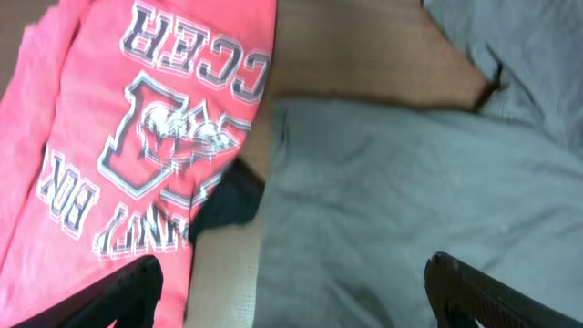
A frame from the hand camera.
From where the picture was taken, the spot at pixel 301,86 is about 294 mm away.
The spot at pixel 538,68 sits 280 mm from the camera.
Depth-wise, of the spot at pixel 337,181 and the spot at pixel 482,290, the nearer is the spot at pixel 482,290.
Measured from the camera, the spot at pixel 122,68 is 270 mm away.
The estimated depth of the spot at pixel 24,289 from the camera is 258 mm.
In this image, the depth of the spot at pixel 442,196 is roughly 276 mm.
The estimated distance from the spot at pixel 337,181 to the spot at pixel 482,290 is 216 mm.
